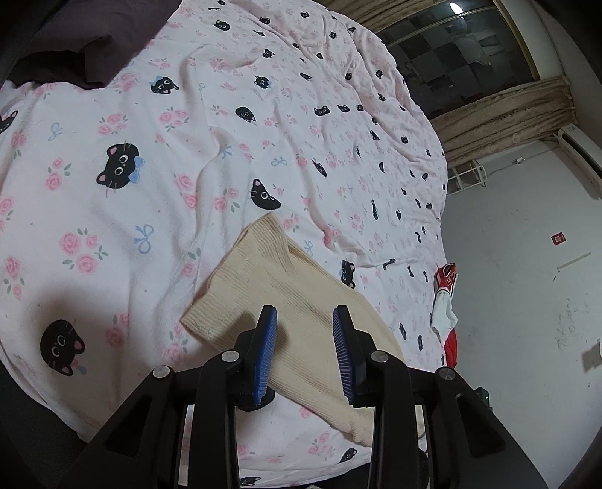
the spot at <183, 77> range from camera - 158 millimeters
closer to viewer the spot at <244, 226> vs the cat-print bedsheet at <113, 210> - the cat-print bedsheet at <113, 210>
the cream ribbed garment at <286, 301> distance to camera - 168 millimeters
